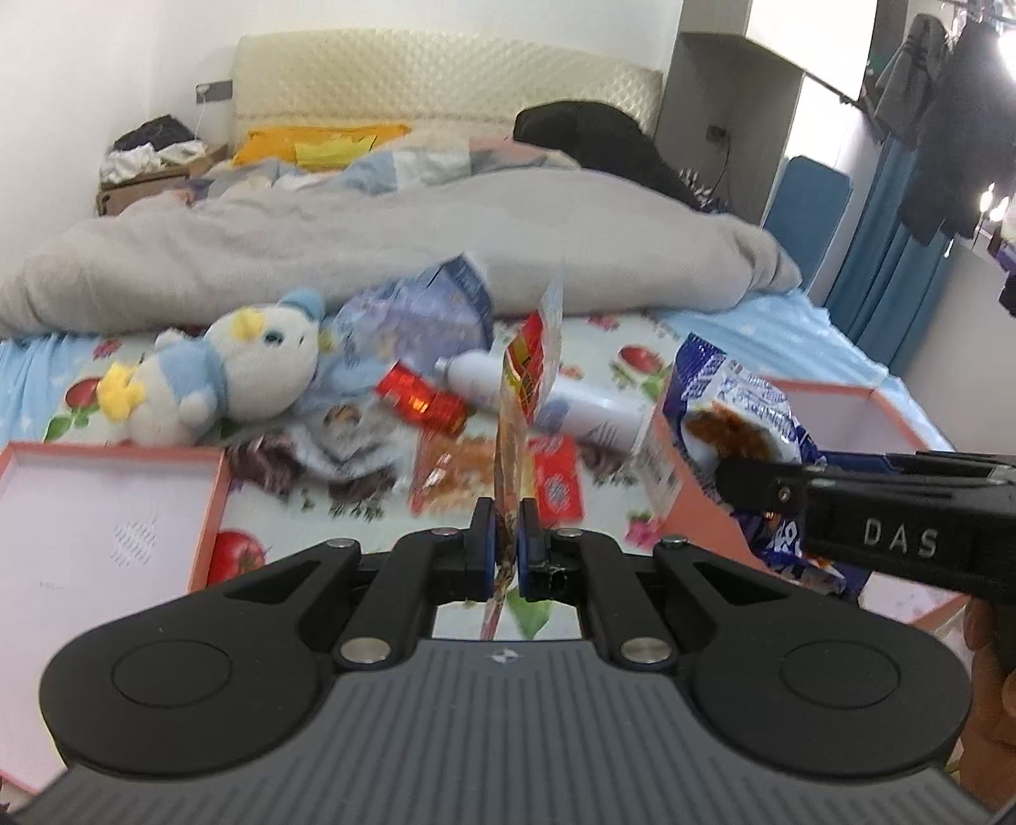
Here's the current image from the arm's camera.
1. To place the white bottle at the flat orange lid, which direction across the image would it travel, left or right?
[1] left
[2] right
[1]
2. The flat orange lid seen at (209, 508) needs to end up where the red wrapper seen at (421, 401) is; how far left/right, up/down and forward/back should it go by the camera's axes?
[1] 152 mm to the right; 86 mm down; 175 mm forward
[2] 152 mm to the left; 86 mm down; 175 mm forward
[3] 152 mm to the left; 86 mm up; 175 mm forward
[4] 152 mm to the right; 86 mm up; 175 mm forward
[4]
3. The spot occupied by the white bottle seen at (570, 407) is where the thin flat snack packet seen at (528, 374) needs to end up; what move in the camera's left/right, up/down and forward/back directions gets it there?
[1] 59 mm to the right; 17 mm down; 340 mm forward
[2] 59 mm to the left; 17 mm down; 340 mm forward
[1]
